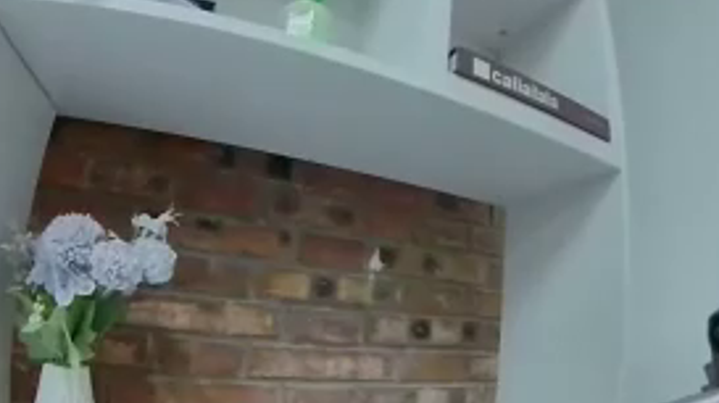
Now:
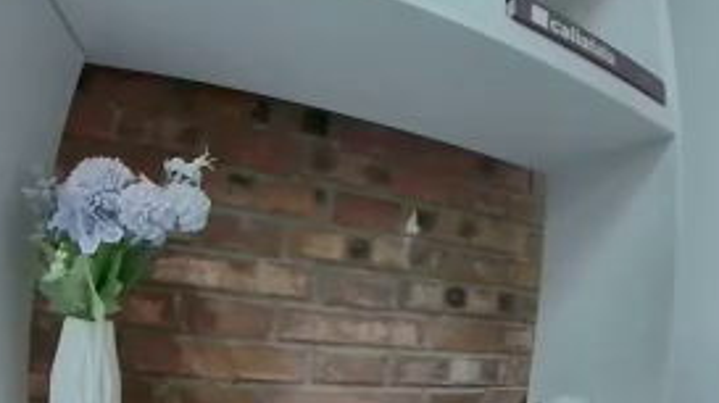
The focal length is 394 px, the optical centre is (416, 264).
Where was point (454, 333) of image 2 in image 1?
[420, 364]
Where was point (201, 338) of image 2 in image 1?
[174, 378]
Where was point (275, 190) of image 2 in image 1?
[241, 234]
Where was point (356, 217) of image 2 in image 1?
[321, 256]
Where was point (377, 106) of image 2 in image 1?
[336, 153]
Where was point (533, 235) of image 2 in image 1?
[495, 266]
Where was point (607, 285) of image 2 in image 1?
[562, 314]
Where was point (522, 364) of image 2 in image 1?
[488, 391]
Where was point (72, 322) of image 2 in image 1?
[50, 367]
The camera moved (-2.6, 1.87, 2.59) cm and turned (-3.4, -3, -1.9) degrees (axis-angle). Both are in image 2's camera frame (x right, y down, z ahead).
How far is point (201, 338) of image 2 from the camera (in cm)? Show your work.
Same point in image 1: (174, 378)
Lens distortion: too large to triangulate
Estimated depth ≈ 49.0 cm
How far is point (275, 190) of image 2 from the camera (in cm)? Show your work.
Same point in image 1: (241, 234)
Lens distortion: too large to triangulate
Estimated depth ≈ 53.5 cm
